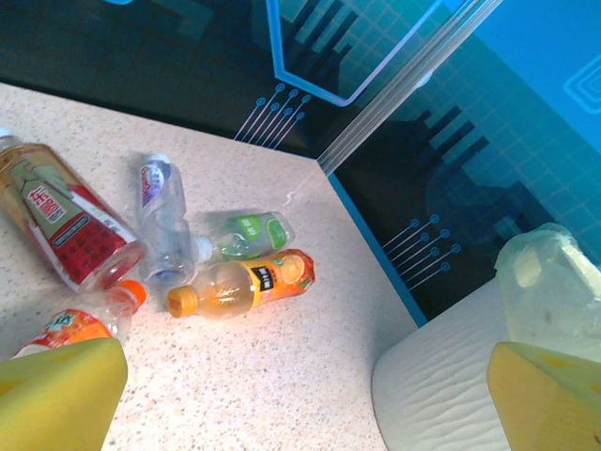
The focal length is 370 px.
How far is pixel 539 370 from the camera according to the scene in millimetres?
74

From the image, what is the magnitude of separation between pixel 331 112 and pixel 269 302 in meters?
0.486

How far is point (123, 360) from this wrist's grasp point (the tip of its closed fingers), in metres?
0.047

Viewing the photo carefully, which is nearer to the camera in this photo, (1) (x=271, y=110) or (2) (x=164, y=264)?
(2) (x=164, y=264)

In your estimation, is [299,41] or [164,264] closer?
[164,264]

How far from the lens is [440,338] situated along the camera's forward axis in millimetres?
457

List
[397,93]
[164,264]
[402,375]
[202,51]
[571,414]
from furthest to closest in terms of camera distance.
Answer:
[397,93] → [202,51] → [402,375] → [164,264] → [571,414]

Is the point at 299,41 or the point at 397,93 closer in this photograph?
the point at 299,41

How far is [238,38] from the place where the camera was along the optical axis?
1.769ft

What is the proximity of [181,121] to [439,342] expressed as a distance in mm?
518

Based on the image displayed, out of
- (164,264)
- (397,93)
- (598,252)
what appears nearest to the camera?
(164,264)

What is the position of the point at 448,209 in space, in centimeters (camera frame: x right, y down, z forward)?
(29.9, -3.0, 73.8)

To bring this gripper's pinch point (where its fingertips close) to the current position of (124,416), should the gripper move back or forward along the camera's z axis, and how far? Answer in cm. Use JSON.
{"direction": "forward", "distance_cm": 20.9}

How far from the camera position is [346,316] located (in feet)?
1.902

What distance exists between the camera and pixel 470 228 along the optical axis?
70.9cm

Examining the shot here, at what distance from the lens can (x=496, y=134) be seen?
67.9 centimetres

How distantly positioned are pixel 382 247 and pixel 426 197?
0.149 meters

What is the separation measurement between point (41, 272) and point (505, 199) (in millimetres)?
707

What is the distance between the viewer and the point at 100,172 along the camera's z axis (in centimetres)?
44.3

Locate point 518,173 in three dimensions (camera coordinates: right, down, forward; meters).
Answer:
(0.394, -0.093, 0.654)

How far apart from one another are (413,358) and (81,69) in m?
0.574

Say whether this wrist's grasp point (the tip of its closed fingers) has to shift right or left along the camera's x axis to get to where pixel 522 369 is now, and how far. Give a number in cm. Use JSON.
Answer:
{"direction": "right", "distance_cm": 4.7}

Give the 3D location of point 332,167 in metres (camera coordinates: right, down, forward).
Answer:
(0.080, -0.141, 0.905)

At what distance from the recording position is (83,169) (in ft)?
1.406

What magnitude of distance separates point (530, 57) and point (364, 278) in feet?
1.618

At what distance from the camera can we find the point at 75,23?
0.423 m

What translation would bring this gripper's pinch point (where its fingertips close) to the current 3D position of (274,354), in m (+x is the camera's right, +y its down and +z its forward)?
(-0.033, 0.123, 0.350)
